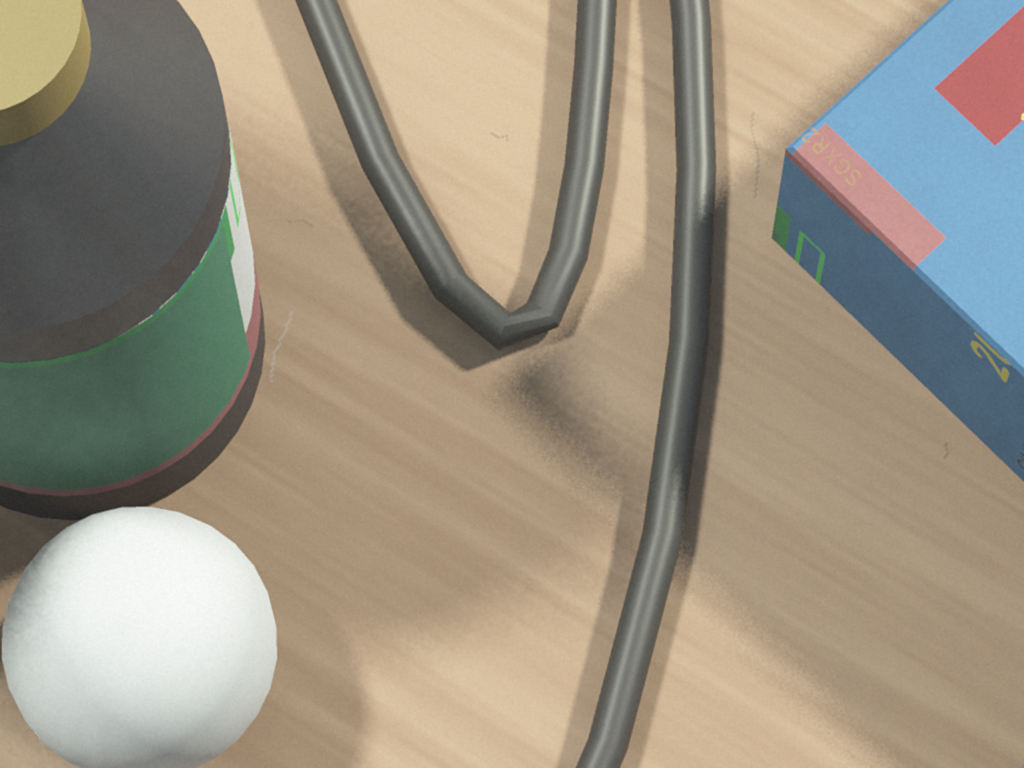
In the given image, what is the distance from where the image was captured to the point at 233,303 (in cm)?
67.5

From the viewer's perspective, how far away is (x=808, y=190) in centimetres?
69.7

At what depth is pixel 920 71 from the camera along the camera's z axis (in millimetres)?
694

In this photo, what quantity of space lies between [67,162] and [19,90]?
23 millimetres

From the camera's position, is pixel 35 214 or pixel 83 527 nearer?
pixel 35 214

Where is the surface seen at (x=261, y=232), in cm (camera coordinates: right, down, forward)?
(-4.3, -2.6, 73.3)

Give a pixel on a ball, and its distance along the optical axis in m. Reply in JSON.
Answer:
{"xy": [139, 641], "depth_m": 0.666}

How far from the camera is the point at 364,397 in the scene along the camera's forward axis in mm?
724

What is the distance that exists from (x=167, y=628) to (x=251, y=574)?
22 millimetres

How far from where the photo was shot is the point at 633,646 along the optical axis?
703 mm

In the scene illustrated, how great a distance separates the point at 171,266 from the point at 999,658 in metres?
0.17

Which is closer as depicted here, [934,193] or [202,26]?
[934,193]

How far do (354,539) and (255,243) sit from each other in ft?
0.18

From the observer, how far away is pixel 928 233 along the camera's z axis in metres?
0.69

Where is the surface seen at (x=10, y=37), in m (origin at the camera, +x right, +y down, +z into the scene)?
(-0.069, -0.048, 0.588)

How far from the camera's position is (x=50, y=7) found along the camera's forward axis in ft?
1.94

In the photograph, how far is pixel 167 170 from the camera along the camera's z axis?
620 mm
